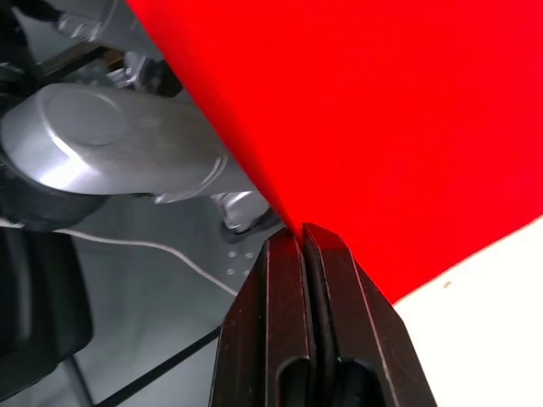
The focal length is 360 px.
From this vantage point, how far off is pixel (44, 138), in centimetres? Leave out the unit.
26.1
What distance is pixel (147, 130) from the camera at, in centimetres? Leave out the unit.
31.4
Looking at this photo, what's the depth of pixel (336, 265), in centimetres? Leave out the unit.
7.3
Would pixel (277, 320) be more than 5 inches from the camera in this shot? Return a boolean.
False
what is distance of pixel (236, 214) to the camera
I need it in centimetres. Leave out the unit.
60.9
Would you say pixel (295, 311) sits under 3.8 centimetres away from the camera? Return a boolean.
False
